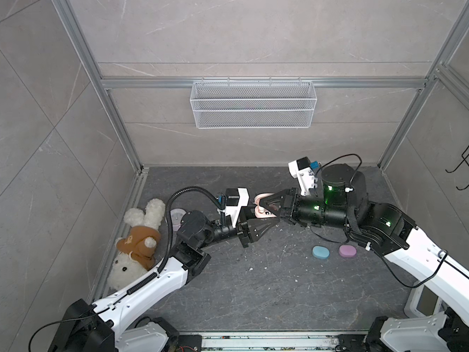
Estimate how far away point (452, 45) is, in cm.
83.4
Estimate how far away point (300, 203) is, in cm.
52.1
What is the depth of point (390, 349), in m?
0.63
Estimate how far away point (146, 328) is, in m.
0.60
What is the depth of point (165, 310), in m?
0.82
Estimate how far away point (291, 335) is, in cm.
78.5
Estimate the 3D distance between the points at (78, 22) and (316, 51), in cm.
76.4
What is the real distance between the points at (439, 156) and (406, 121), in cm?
20.5
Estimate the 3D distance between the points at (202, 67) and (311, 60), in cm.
38.4
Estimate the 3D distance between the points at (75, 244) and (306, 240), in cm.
78.9
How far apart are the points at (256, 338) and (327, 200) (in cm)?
55.4
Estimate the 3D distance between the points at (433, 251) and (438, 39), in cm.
79.6
